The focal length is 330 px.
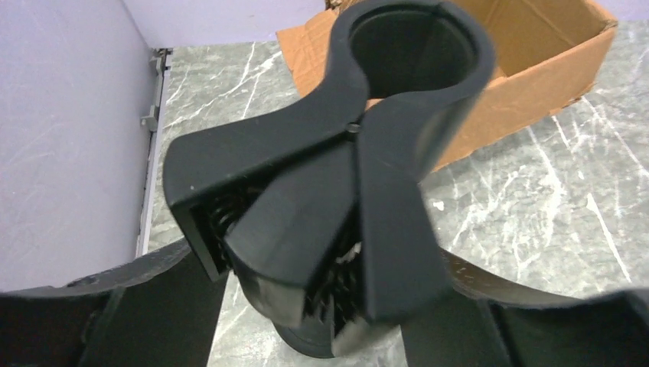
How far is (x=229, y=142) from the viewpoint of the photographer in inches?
2.37

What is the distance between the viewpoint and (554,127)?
1.379 ft

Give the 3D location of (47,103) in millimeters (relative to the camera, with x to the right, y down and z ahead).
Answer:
(-229, -68, 270)

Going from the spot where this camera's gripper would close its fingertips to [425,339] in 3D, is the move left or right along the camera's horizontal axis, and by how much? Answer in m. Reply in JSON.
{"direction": "right", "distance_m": 0.035}

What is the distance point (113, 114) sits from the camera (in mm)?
370

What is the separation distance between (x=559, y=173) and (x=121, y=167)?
513 millimetres

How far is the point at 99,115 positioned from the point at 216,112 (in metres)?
0.129

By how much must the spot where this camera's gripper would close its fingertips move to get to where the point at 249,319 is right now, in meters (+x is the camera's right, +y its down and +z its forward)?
(-0.067, 0.115, 0.175)

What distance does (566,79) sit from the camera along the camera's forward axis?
0.310 meters

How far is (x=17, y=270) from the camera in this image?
227 mm

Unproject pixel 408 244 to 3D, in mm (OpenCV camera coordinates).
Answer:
(14, 10, 54)

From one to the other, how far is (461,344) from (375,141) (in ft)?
0.153

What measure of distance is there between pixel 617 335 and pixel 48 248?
330 millimetres

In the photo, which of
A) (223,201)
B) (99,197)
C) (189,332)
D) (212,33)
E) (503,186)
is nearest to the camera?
(223,201)

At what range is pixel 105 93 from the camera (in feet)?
1.178

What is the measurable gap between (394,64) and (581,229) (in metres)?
0.375

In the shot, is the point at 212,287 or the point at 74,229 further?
the point at 74,229

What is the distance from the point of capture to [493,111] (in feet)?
0.960

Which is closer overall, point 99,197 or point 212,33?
point 99,197

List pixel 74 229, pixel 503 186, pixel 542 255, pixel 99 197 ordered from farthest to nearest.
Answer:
pixel 503 186 → pixel 542 255 → pixel 99 197 → pixel 74 229

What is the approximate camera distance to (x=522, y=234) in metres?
0.363

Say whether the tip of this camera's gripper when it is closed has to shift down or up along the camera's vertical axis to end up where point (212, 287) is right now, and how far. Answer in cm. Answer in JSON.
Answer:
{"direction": "down", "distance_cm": 2.0}

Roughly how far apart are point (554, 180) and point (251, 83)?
398 mm

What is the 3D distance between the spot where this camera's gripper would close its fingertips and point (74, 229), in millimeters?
251

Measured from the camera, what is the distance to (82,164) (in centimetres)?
30.6

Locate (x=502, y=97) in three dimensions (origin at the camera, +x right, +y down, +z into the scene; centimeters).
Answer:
(15.6, -7.7, 28.6)

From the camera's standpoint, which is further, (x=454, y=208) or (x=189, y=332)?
(x=454, y=208)
